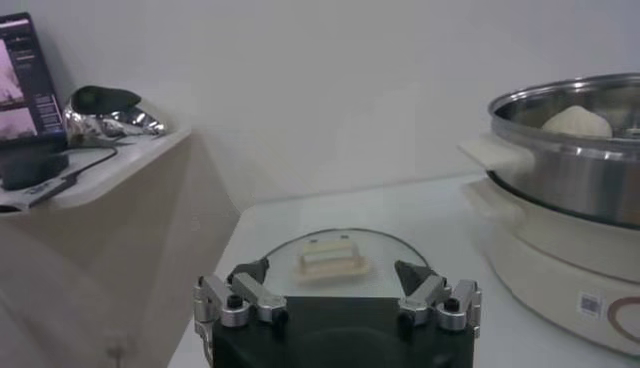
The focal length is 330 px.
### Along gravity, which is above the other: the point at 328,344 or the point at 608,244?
The point at 328,344.

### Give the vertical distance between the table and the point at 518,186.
15.5 centimeters.

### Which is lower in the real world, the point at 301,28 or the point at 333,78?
The point at 333,78.

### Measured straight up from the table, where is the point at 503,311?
0.0 centimeters.

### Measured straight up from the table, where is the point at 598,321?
4.0 centimeters.

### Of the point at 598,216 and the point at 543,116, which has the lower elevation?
The point at 598,216.

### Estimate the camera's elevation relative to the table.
33.4 centimeters.

